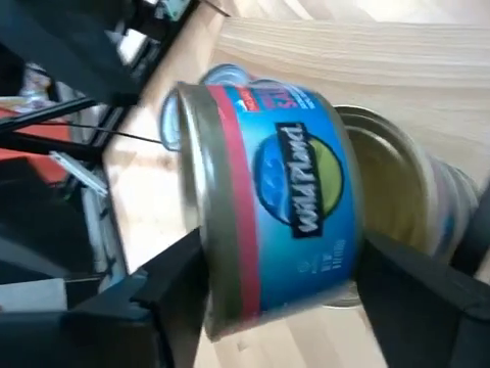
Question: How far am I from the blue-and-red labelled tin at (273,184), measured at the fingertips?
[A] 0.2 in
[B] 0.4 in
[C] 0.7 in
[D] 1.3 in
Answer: D

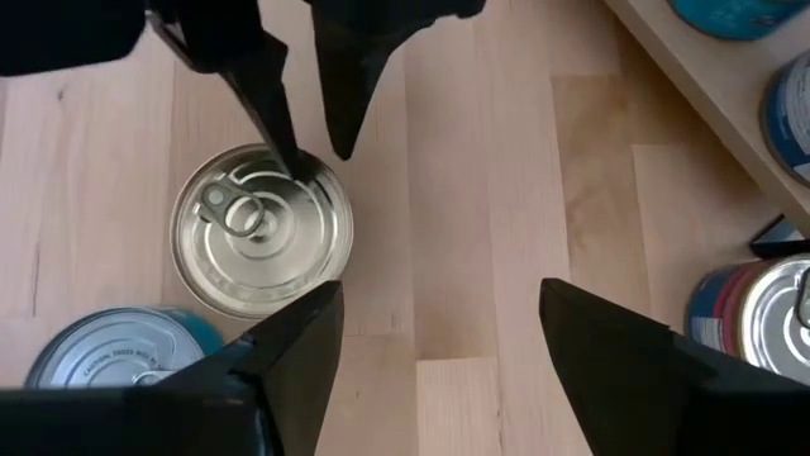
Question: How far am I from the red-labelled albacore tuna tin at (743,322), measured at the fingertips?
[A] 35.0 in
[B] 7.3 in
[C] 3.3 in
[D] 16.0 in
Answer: B

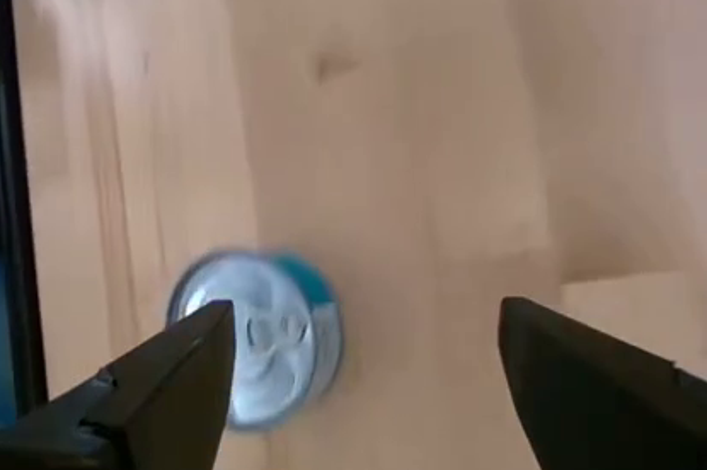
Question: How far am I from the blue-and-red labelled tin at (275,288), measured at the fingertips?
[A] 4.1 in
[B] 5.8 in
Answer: B

